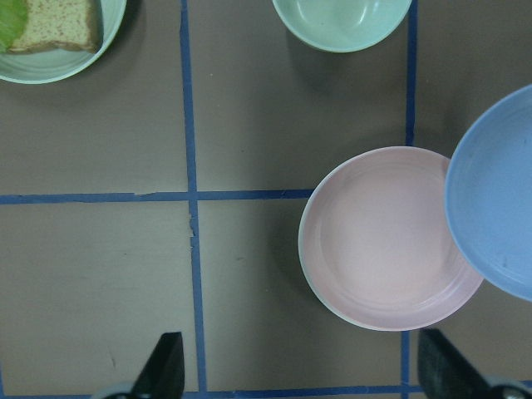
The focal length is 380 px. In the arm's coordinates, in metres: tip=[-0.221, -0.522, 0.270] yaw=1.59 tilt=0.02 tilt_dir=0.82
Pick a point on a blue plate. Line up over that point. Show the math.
Blue plate: at (488, 183)
Spot straight below the gripper: (276, 222)
Error right in the image ≈ 0.209 m
Error up in the image ≈ 0.048 m
Image right, in the arm's axes = (cos(yaw), sin(yaw)) = (cos(1.59), sin(1.59)) = (-0.019, 1.000)
Image up, in the arm's axes = (-sin(yaw), cos(yaw)) = (-1.000, -0.019)
Move = error right × image right + error up × image up = 0.209 × (-0.019, 1.000) + 0.048 × (-1.000, -0.019) = (-0.052, 0.208) m
Target = tip + move = (-0.221, -0.522) + (-0.052, 0.208) = (-0.273, -0.314) m
Length of the move = √((-0.052)² + 0.208²) = 0.214 m
Lined up to begin with (within 0.02 m)? 0.214 ≥ 0.02, so no
